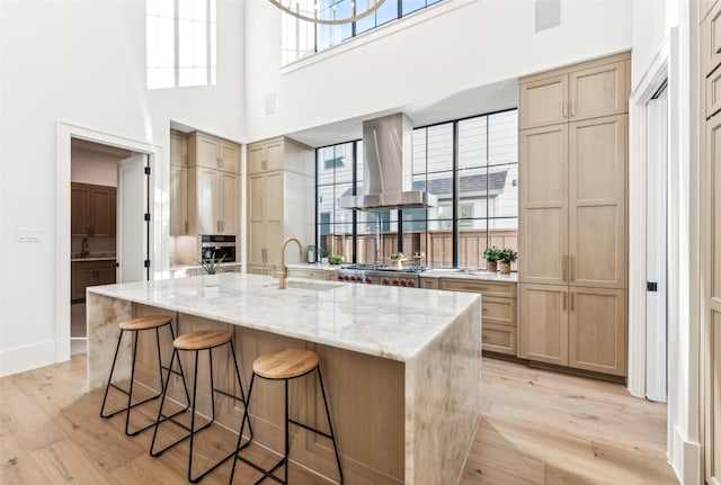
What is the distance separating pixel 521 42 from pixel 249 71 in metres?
4.02

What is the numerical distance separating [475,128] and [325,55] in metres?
2.28

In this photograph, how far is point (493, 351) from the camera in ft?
10.7

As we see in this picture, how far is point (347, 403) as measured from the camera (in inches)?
63.4

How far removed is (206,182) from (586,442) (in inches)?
196

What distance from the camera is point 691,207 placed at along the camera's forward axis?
1.56m

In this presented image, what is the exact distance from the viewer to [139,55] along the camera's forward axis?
395cm

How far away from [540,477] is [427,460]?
91cm

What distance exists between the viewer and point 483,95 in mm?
3506

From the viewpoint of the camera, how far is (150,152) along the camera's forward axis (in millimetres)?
4051

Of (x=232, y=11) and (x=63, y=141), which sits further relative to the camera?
(x=232, y=11)

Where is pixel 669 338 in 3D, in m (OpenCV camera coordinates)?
(1.72, 0.53, 1.80)

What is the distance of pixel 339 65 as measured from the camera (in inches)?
170

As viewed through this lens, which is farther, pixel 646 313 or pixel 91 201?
pixel 91 201

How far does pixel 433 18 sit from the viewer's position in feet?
11.8

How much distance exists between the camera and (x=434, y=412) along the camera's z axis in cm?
128

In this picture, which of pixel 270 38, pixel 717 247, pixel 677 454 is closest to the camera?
pixel 717 247

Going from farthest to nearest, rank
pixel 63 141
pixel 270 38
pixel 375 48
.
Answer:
1. pixel 270 38
2. pixel 375 48
3. pixel 63 141

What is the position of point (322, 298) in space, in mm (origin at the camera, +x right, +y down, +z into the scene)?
(-235, 351, 2020)

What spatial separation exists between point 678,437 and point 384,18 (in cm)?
477

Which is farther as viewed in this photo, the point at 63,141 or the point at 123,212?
the point at 123,212

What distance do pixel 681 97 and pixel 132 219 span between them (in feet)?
17.1

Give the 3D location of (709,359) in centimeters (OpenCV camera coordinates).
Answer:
(158, 53, 147)
